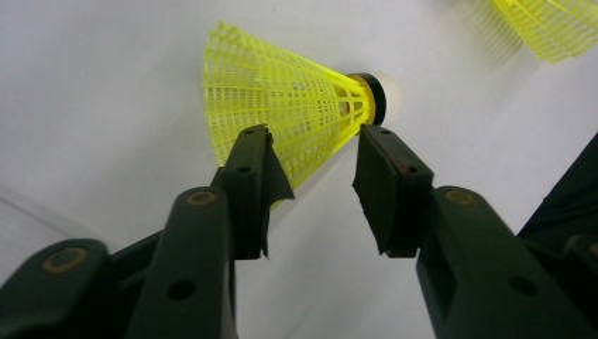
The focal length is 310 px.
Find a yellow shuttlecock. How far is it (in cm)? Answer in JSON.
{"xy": [303, 92], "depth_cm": 9.8}
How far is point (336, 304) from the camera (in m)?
0.167
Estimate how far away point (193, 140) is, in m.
0.131
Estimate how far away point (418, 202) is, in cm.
8.1
